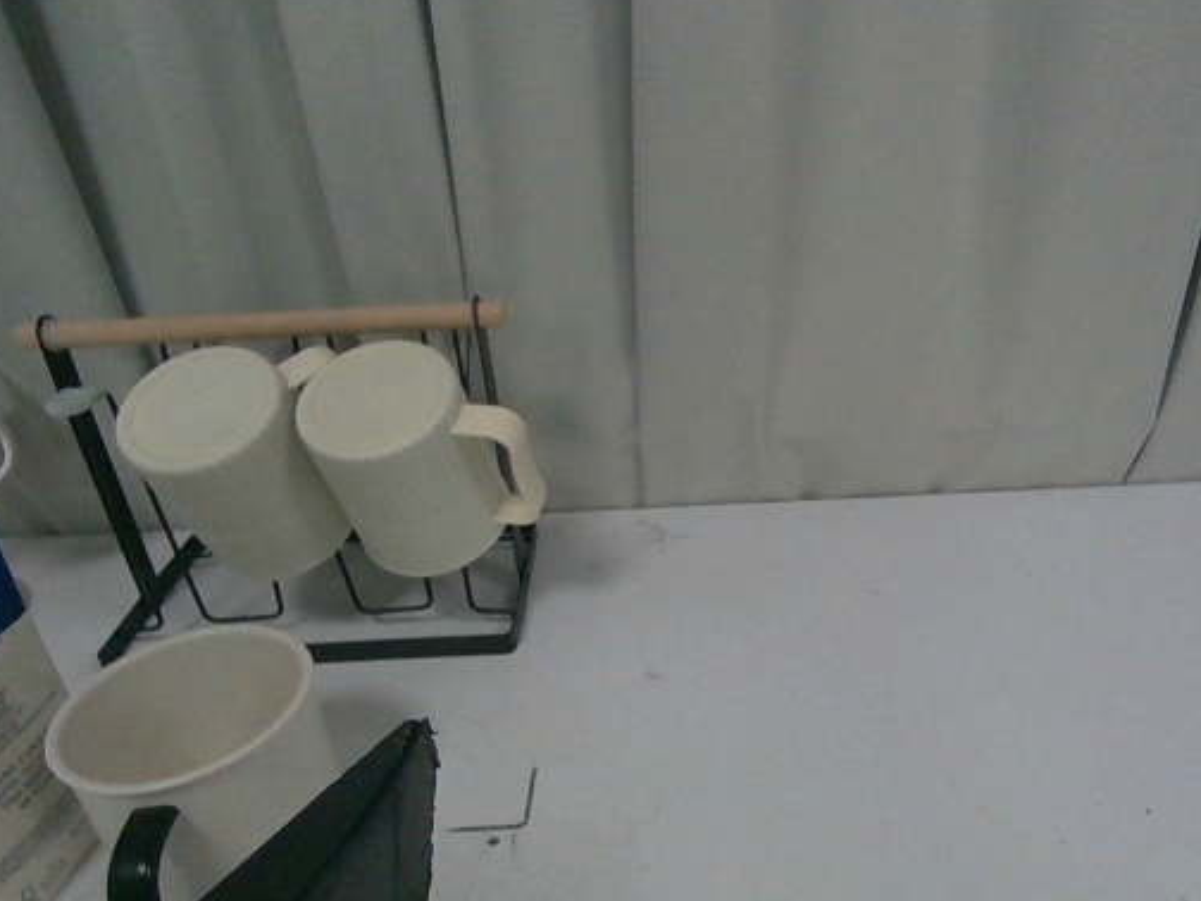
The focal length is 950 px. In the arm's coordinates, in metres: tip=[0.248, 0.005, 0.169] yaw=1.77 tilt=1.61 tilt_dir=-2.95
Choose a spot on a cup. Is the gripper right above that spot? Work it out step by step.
Cup: at (399, 442)
Going straight down, the gripper lands: below the picture
Error right in the picture: about -0.149 m
Error up in the picture: about 0.308 m
Picture right, in the arm's axes = (cos(yaw), sin(yaw)) = (cos(1.77), sin(1.77)) = (-0.198, 0.980)
Picture up, in the arm's axes = (-sin(yaw), cos(yaw)) = (-0.980, -0.198)
Move = error right * picture right + error up * picture up = -0.149 * (-0.198, 0.980) + 0.308 * (-0.980, -0.198) = (-0.272, -0.207) m
New position = tip + move = (0.248, 0.005) + (-0.272, -0.207) = (-0.024, -0.202) m
Distance to move = sqrt((-0.272)^2 + (-0.207)^2) = 0.342 m
Lined up (within 0.02 m)? 0.342 >= 0.02, so no
